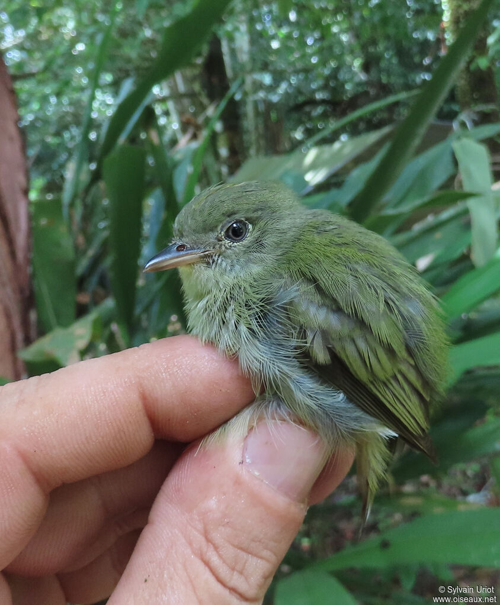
Query: Would you mind estimating how wide the green bird at pixel (311, 319) is?
Result: roughly 4.0cm
Query: From this vantage point, how far off is the green bird at pixel (311, 319)?
Result: roughly 8.1cm
